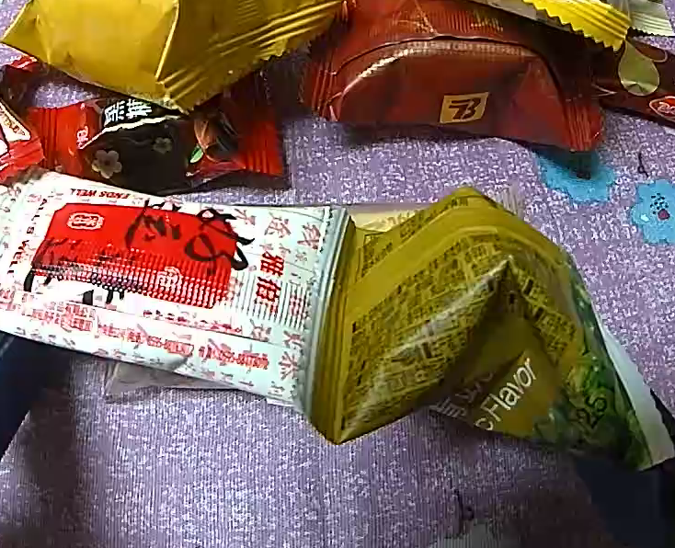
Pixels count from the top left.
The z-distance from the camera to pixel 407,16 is 12.1 cm.
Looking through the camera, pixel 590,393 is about 8.4 cm away.
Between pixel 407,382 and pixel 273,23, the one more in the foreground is pixel 407,382.
